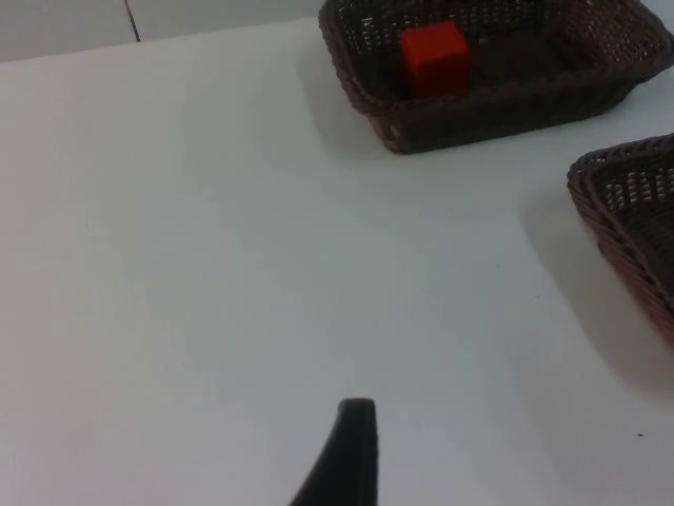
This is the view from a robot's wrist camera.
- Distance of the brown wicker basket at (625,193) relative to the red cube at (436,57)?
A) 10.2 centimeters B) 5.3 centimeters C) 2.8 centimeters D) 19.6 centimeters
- D
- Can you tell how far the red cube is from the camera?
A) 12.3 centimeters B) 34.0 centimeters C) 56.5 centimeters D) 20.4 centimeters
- C
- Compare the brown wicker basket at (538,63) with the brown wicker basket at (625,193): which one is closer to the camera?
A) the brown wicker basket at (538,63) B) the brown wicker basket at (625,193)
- B
